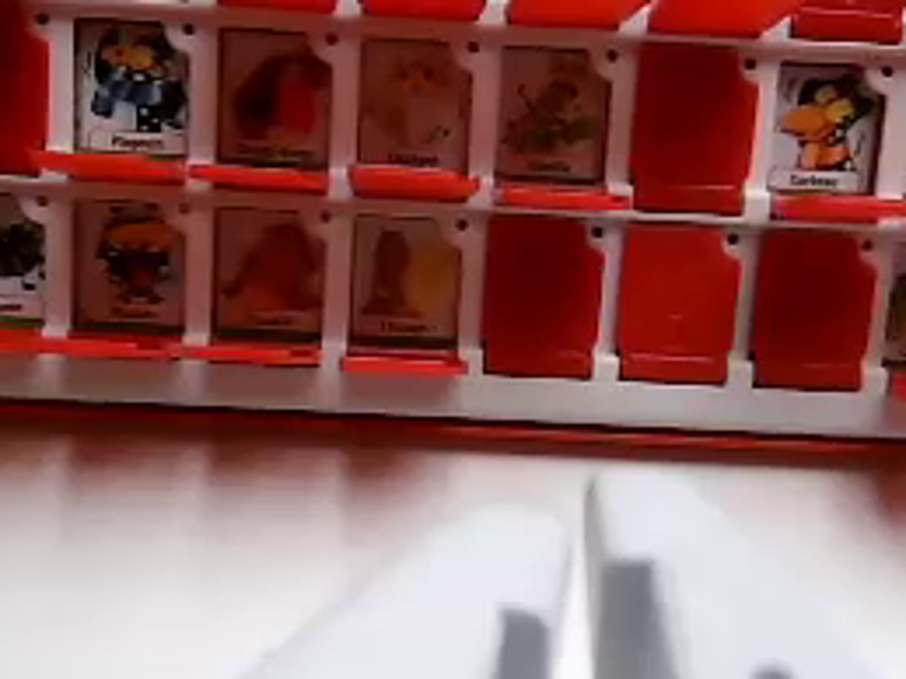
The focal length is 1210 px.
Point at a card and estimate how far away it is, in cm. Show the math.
Pixel: (554, 134)
Edge pixels: (551, 179), (557, 50)
Span in pixels = sqrt((557 - 551)**2 + (179 - 50)**2) = 129 px
True span ~ 2.9 cm
Depth = focal length * true span / span in pixels = 1210 * 2.9 / 129 = 27.2 cm
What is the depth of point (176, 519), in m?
0.271
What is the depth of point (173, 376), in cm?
27.8
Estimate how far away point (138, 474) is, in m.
0.278
